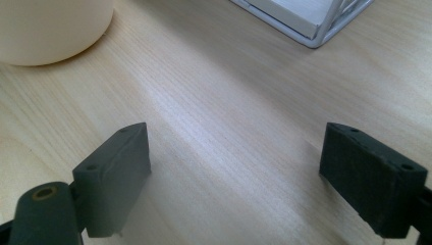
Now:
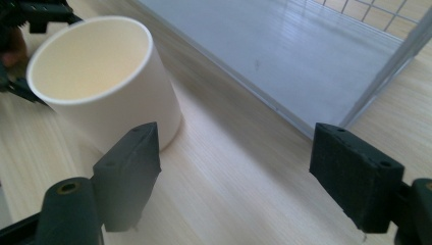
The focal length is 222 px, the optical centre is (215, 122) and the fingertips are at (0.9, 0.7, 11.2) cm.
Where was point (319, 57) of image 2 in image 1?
out of view
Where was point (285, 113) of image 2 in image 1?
[263, 9]
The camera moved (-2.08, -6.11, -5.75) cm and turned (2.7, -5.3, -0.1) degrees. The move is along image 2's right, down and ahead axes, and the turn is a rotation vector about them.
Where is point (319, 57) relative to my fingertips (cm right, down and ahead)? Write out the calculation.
Match in image 1: out of view, so can't triangulate
Estimated depth ~ 22.8 cm
Right of the camera = (x - centre x) * depth / focal length = (319 - 215) * 22.8 / 222 = 10.7 cm
Down from the camera = (y - centre y) * depth / focal length = (57 - 122) * 22.8 / 222 = -6.7 cm
From the fingertips = (right, down, depth) - fingertips = (10.7, -6.7, 22.8) - (0.9, 0.7, 11.2) = (9.8, -7.4, 11.6) cm
Would closing now pinch that exact spot? no
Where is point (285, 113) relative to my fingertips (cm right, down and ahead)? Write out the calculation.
Match in image 1: (263, 9)
Lens distortion: small
With the camera's turn undone = (263, 9) rotated by (-2.7, 5.3, 0.1) degrees = (284, 19)
Shift in y = 19 - 113 = -94 px
Pixels from centre = 19 - 122 = -103 px
Depth = (focal length * move down - pixels from centre * move ahead) / shift = (222 * (-6.11) - (-103) * (-5.75)) / (-94) = (-1356.42 - 592.25) / (-94) = -1948.67 / (-94) = 20.7 cm
Right of the camera = (x - centre x) * depth / focal length = (285 - 215) * 20.7 / 222 = 6.5 cm
Down from the camera = (y - centre y) * depth / focal length = (113 - 122) * 20.7 / 222 = -0.8 cm
From the fingertips = (right, down, depth) - fingertips = (6.5, -0.8, 20.7) - (0.9, 0.7, 11.2) = (5.6, -1.5, 9.5) cm
Would closing now pinch that exact spot? no
